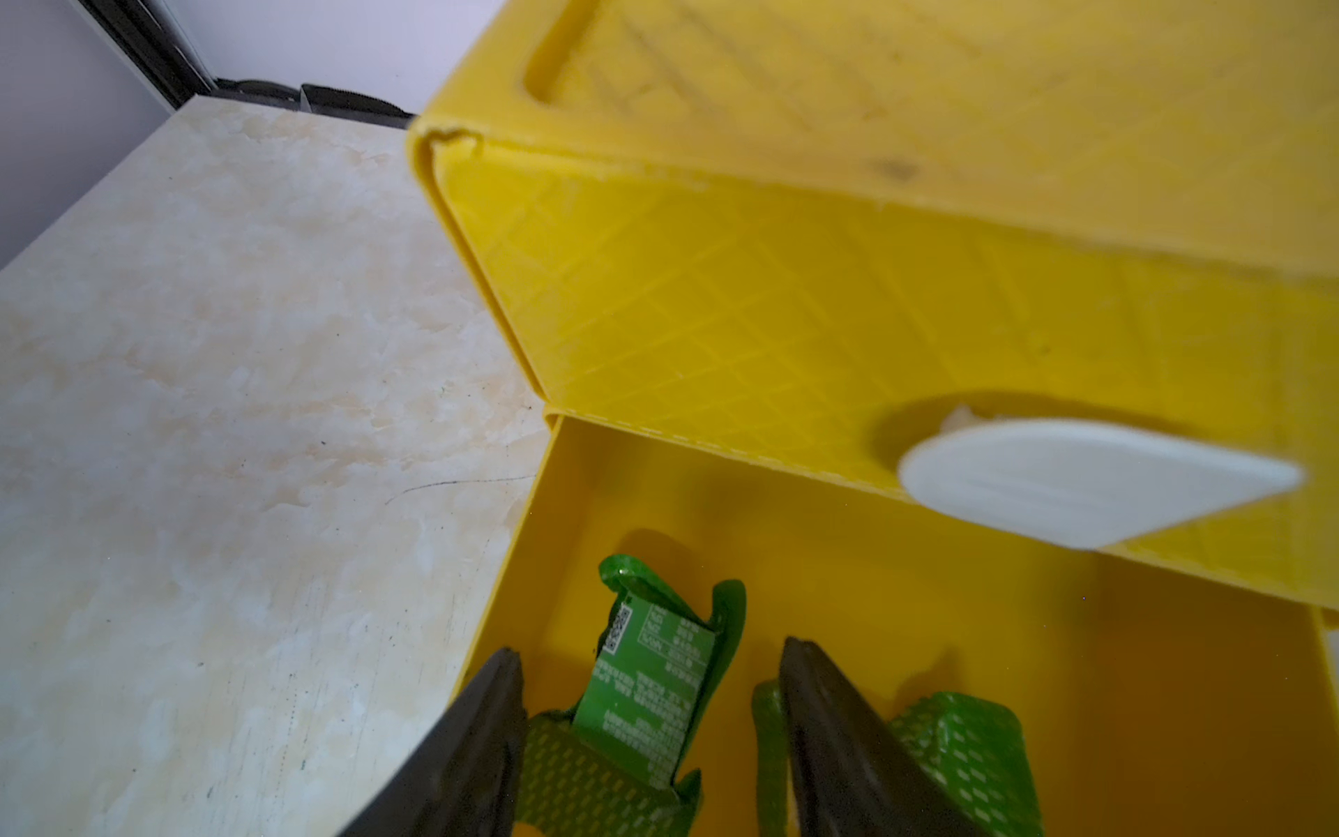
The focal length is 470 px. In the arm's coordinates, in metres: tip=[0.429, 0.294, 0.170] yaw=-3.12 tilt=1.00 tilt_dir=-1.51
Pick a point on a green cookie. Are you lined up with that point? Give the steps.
Green cookie: at (652, 695)
Where the gripper would land if lowered vertically: (665, 680)
Error right in the image ~ -0.004 m
Error up in the image ~ -0.004 m
Image right, in the arm's axes = (cos(yaw), sin(yaw)) = (cos(-3.12), sin(-3.12)) = (-1.000, -0.022)
Image up, in the arm's axes = (-sin(yaw), cos(yaw)) = (0.022, -1.000)
Move = error right * image right + error up * image up = -0.004 * (-1.000, -0.022) + (-0.004) * (0.022, -1.000) = (0.004, 0.004) m
Target = tip + move = (0.429, 0.294) + (0.004, 0.004) = (0.433, 0.298) m
Distance to move = sqrt(0.004**2 + 0.004**2) = 0.006 m
Lined up (within 0.02 m)? 0.006 < 0.02, so yes
